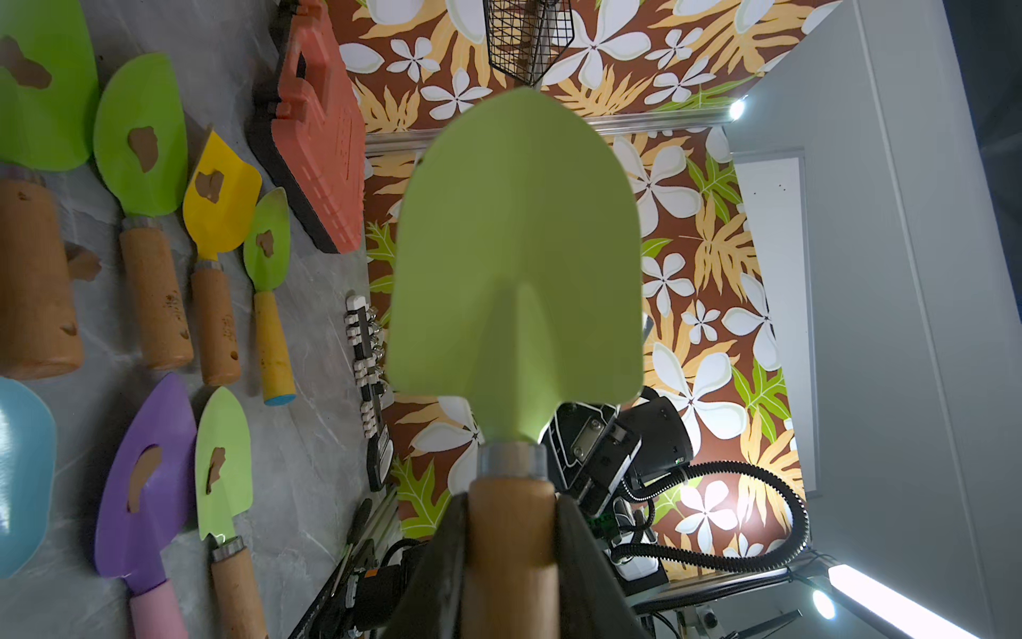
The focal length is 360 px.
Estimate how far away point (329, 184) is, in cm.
42.7
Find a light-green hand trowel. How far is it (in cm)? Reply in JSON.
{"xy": [516, 307], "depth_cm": 10.0}
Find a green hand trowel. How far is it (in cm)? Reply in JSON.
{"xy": [140, 140], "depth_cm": 23.3}
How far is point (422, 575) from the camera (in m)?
0.068
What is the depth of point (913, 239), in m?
1.490
